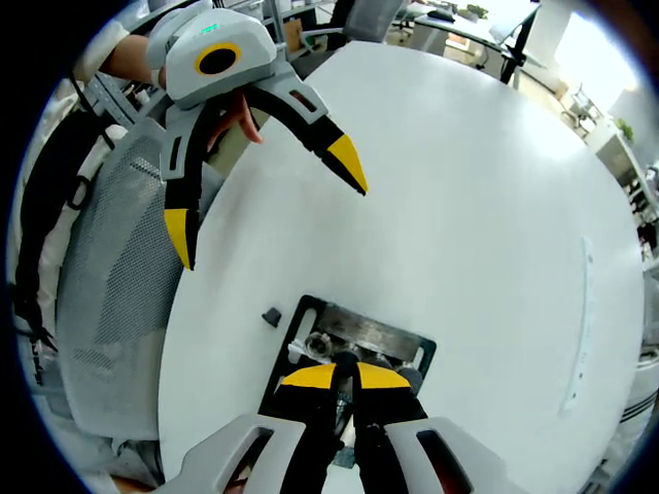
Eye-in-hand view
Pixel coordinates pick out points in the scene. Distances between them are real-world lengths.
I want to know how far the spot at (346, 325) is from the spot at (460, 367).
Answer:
Approx. 13.6 centimeters.
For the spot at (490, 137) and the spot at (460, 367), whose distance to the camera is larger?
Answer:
The spot at (490, 137).
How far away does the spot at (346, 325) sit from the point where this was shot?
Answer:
Approx. 16.0 centimeters.
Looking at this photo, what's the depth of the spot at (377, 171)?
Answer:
Approx. 24.4 centimeters.
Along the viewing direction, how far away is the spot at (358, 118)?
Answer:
Approx. 27.2 centimeters.
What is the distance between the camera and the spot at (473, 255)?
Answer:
Approx. 21.0 centimeters.
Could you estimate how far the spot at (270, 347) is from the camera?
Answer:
Approx. 19.9 centimeters.
